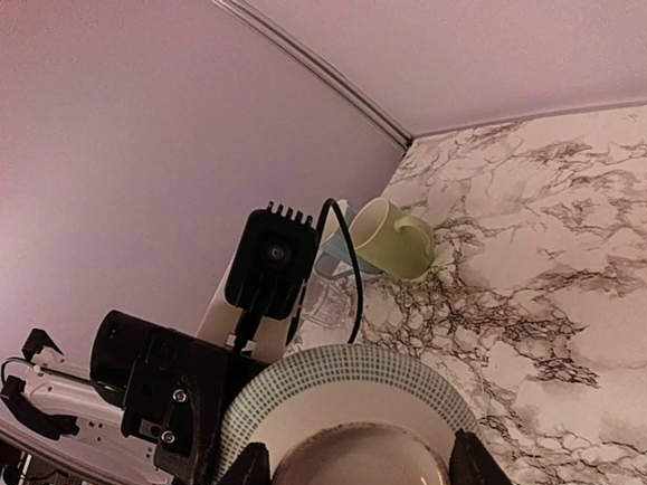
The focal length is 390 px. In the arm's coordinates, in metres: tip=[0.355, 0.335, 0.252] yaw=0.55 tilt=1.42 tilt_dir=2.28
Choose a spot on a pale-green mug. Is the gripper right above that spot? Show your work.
Pale-green mug: pixel (396, 240)
Spot straight below the gripper: (352, 460)
Error right in the picture ≈ -0.087 m, ignoring height (the point only appears right of the landing spot because of the viewpoint)
Error up in the picture ≈ 0.350 m
Picture right, in the arm's axes = (cos(yaw), sin(yaw)) = (cos(0.55), sin(0.55)) = (0.853, 0.523)
Picture up, in the arm's axes = (-sin(yaw), cos(yaw)) = (-0.523, 0.853)
Move = error right * picture right + error up * picture up = -0.087 * (0.853, 0.523) + 0.350 * (-0.523, 0.853) = (-0.257, 0.253) m
Target = tip + move = (0.355, 0.335) + (-0.257, 0.253) = (0.098, 0.588) m
Distance to move = sqrt((-0.257)^2 + 0.253^2) = 0.361 m
Lined up (within 0.02 m)? 0.361 >= 0.02, so no
